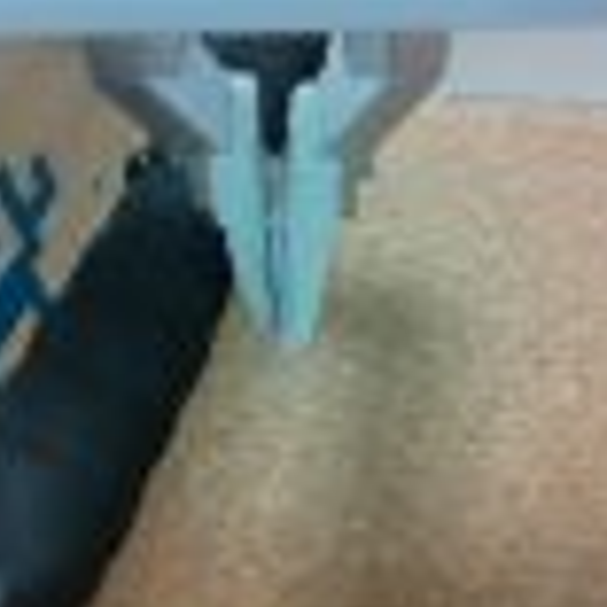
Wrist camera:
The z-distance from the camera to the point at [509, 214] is 0.385 m.
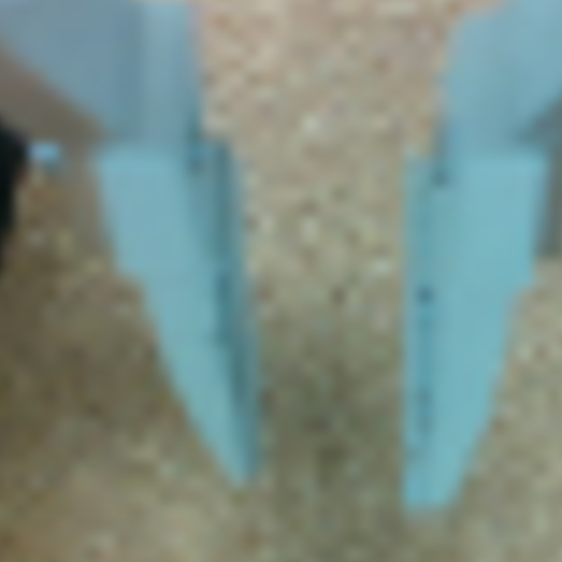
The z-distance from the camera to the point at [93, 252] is 0.395 m.
